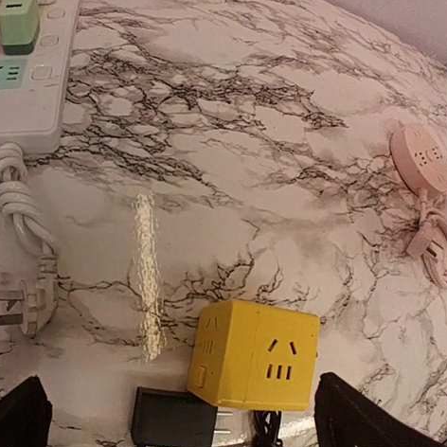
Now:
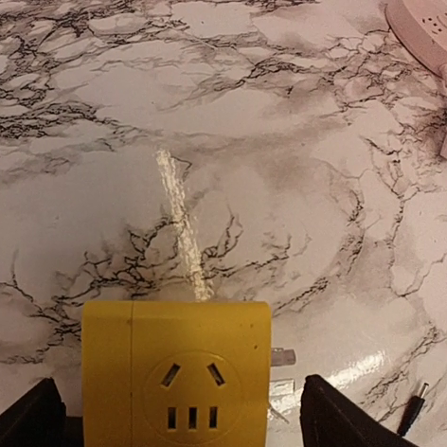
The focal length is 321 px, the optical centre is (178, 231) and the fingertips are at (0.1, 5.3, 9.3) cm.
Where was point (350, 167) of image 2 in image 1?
[349, 250]
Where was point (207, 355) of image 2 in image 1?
[290, 337]
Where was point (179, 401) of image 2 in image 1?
[274, 361]
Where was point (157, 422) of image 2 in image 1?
[262, 372]
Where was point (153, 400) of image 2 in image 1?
[262, 358]
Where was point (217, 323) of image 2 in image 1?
[296, 320]
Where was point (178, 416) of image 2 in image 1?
[272, 369]
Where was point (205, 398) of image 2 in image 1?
[286, 360]
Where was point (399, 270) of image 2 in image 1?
[368, 321]
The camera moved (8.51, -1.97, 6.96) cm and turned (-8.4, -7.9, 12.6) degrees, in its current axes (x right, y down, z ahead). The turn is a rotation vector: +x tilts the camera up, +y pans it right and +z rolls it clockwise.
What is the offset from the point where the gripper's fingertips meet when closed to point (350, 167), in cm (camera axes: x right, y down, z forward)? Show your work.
Same point in image 1: (349, 250)
Lens distortion: too large to triangulate
Depth by eye: about 17.0 cm
Right of the camera: about 10.3 cm
Down from the camera: about -3.9 cm
Offset = (right, down, depth) - fingertips = (10.3, -3.9, 17.0) - (0.1, 5.3, 9.3) = (10.2, -9.2, 7.7) cm
Would closing now pinch that exact spot? no
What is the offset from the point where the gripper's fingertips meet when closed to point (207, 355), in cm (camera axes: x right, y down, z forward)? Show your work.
Same point in image 1: (290, 337)
Lens distortion: too large to triangulate
Depth by eye: about 9.0 cm
Right of the camera: about 0.9 cm
Down from the camera: about 3.7 cm
Offset = (right, down, depth) - fingertips = (0.9, 3.7, 9.0) - (0.1, 5.3, 9.3) = (0.8, -1.6, -0.3) cm
Would closing now pinch that exact spot? maybe
